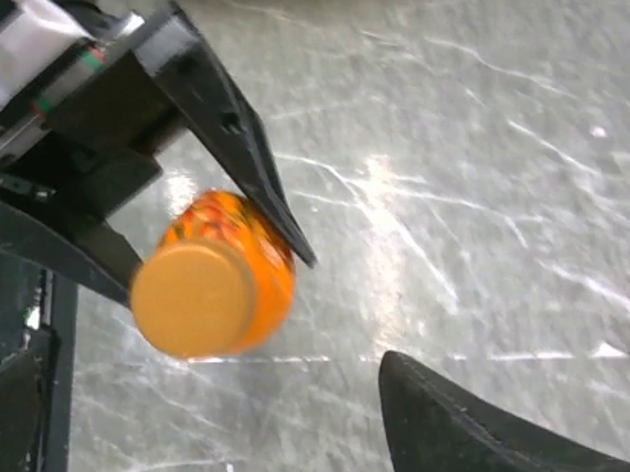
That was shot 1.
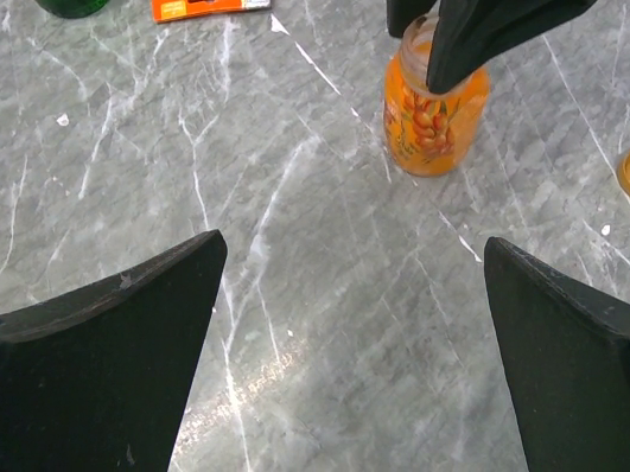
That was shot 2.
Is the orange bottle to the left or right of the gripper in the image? right
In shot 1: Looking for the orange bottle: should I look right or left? left
